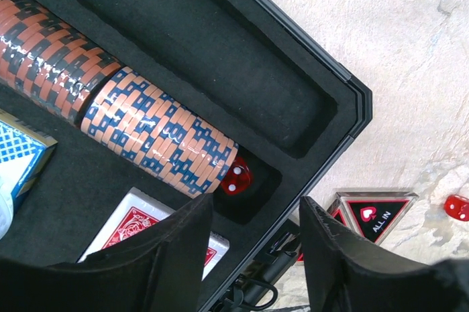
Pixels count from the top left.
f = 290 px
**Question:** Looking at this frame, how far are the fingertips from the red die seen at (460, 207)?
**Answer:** Around 199 mm, I'd say.

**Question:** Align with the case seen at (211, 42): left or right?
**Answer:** Left, no doubt.

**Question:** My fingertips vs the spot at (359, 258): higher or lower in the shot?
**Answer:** The fingertips are higher in the shot.

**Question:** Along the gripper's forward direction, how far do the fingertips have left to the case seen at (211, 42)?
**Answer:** The case seen at (211, 42) is 74 mm ahead.

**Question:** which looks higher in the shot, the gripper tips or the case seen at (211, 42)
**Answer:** The case seen at (211, 42) is higher in the shot.

